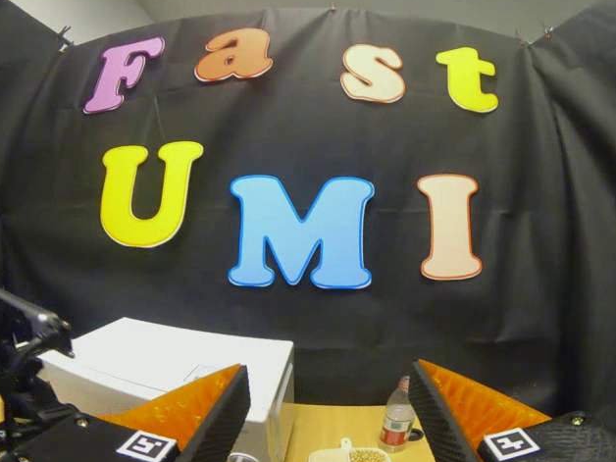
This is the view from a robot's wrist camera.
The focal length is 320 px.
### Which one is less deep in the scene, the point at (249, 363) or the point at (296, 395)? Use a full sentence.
Of the point at (249, 363) and the point at (296, 395), nearest the camera position is the point at (249, 363).

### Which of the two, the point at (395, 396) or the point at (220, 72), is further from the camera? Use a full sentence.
Between the point at (395, 396) and the point at (220, 72), the greater distance from the camera belongs to the point at (220, 72).

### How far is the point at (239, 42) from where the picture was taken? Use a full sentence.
The camera sees the point at (239, 42) at a depth of 73.1 centimetres.

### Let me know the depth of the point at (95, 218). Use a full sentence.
As far as I can tell, the point at (95, 218) is 70.7 centimetres from the camera.

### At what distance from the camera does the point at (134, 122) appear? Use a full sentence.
Along the camera's viewing axis, the point at (134, 122) is 71.9 centimetres out.

